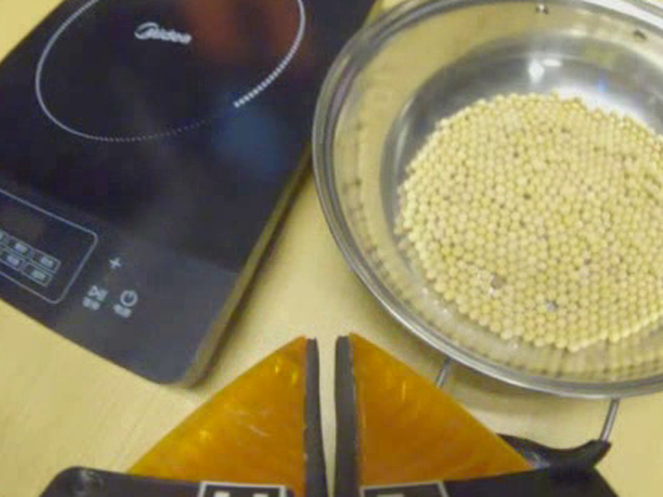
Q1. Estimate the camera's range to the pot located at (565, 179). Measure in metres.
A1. 0.28 metres

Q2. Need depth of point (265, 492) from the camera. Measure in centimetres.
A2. 8 centimetres

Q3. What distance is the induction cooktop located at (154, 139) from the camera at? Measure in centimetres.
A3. 27 centimetres

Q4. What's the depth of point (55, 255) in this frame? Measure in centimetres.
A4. 24 centimetres

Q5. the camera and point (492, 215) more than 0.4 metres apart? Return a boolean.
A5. false

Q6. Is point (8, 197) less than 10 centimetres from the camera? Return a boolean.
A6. false

